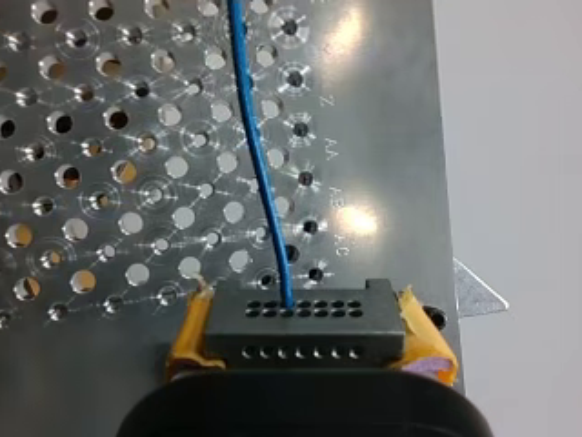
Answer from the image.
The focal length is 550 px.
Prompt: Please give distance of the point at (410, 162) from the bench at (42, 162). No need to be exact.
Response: About 145 mm

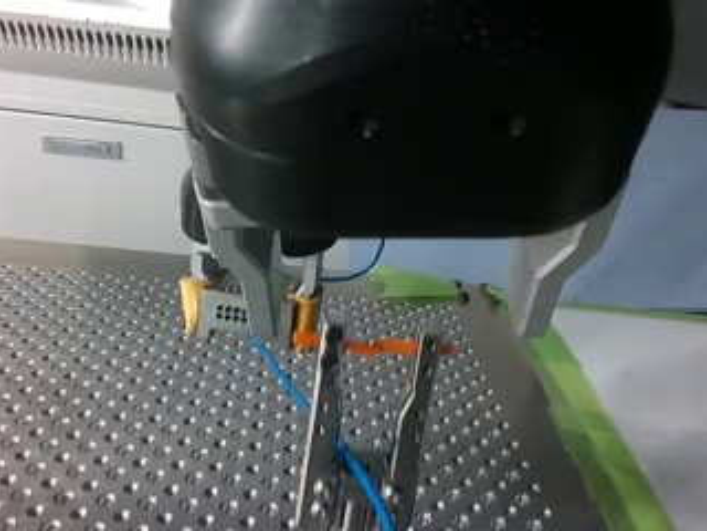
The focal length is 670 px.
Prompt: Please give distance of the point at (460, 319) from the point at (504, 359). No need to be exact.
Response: About 71 mm

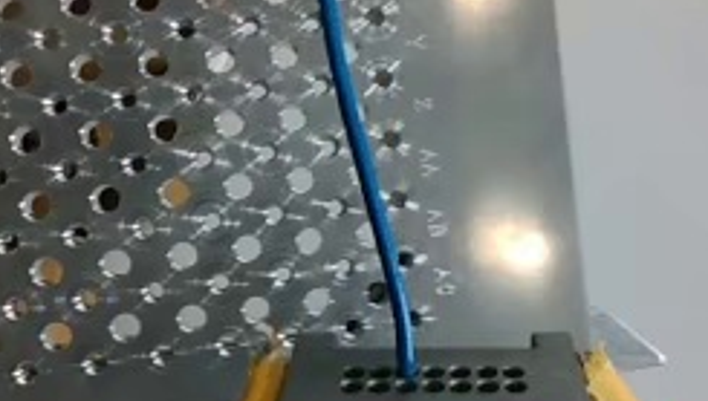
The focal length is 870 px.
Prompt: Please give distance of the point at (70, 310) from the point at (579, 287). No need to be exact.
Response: About 166 mm

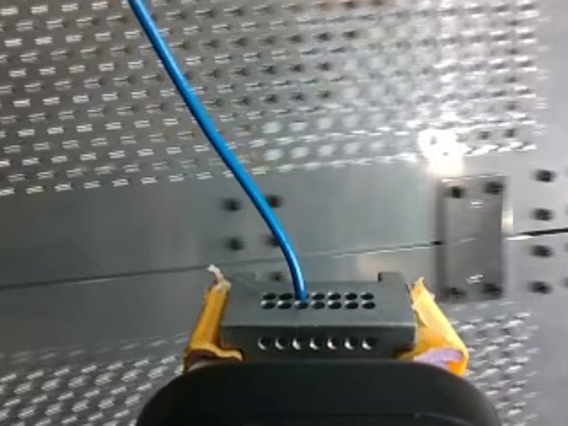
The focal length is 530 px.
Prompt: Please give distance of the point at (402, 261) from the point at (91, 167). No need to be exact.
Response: About 242 mm

